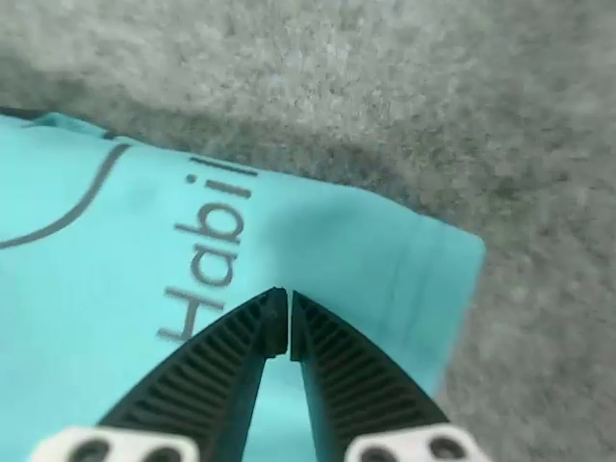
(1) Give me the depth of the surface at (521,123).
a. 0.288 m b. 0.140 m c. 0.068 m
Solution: b.
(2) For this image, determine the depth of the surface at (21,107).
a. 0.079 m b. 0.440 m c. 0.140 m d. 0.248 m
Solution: c.
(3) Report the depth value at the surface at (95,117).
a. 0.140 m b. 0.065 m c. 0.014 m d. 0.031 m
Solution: a.
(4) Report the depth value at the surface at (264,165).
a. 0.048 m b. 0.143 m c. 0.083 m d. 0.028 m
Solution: b.
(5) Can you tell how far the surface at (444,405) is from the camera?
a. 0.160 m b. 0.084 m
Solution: a.
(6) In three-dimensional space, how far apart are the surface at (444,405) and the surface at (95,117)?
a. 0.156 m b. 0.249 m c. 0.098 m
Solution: a.
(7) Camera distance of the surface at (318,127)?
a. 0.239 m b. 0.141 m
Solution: b.
